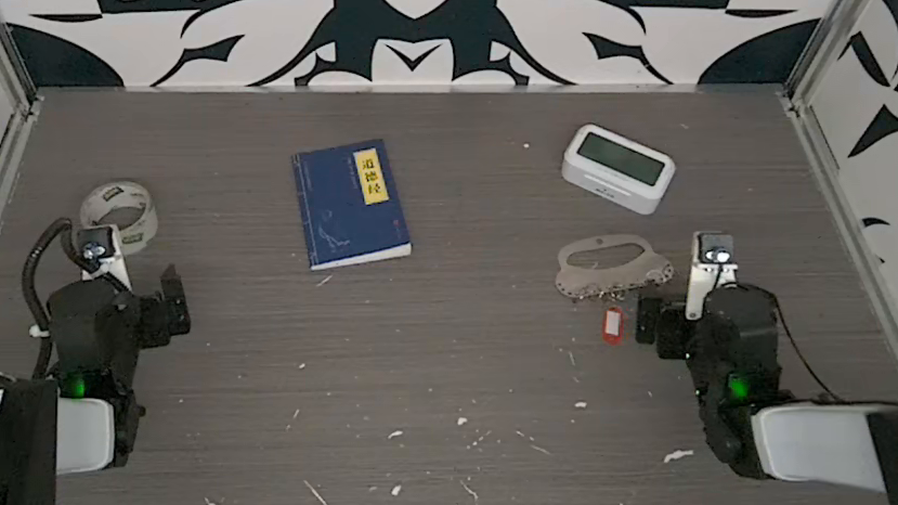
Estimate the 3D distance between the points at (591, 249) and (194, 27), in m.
0.64
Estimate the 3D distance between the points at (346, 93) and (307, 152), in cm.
15.2
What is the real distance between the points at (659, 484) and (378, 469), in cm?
29.9
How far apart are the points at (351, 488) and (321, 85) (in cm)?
61.9
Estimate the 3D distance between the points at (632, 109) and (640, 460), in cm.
56.4
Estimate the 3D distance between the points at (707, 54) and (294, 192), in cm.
65.0
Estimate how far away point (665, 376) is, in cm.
94.8
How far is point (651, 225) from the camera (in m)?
1.08
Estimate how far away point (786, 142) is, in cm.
121.1
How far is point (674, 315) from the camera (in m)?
0.86
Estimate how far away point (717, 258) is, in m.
0.81
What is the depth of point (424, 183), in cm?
111.6
